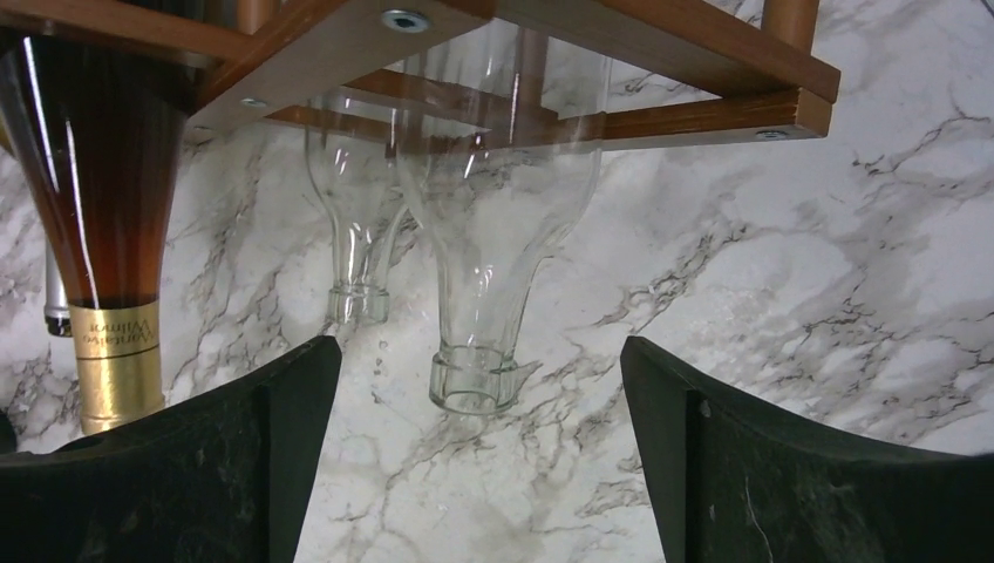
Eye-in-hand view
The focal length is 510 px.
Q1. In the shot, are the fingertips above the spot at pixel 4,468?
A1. yes

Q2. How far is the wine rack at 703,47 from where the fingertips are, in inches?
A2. 3.7

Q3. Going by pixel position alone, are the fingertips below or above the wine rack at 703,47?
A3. below

